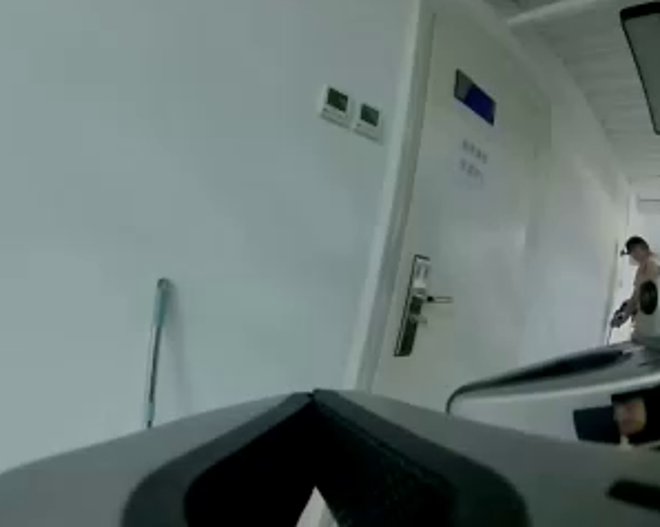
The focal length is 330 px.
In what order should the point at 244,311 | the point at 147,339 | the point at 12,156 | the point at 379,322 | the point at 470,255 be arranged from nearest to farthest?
1. the point at 12,156
2. the point at 147,339
3. the point at 244,311
4. the point at 379,322
5. the point at 470,255

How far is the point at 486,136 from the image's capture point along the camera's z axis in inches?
50.24

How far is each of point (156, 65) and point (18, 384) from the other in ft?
2.357

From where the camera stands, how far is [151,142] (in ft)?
1.969

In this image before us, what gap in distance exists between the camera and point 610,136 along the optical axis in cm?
266.9

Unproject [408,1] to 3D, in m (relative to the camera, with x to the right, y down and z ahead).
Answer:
(0.288, -0.910, 0.948)

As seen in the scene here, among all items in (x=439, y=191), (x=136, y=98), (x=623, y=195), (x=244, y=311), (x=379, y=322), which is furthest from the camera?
(x=623, y=195)

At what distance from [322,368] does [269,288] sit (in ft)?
0.968

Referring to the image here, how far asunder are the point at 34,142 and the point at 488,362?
70.47 inches

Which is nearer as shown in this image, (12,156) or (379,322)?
(12,156)

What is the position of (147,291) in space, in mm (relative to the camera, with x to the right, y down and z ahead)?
(-378, 64, 642)

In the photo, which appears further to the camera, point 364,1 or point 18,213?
point 364,1

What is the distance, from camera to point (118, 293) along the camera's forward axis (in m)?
0.608

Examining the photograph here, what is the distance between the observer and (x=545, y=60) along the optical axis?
1665 mm

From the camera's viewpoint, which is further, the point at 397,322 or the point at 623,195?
the point at 623,195

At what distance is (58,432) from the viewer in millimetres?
558

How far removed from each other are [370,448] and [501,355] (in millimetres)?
1763

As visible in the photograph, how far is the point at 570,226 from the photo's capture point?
2.010m

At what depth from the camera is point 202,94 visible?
25.24 inches

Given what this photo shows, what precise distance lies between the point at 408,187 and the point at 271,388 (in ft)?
2.347

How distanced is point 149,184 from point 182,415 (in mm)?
529

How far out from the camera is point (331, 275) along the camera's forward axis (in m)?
0.906

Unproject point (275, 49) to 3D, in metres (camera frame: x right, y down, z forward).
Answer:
(-0.132, -0.528, 0.718)
